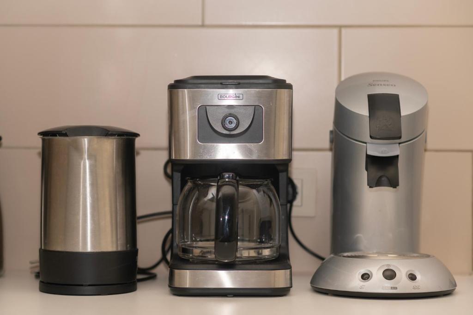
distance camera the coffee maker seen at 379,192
About 1.4 metres

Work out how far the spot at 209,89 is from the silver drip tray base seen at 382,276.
About 0.4 metres

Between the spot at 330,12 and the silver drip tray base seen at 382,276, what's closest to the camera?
The silver drip tray base seen at 382,276

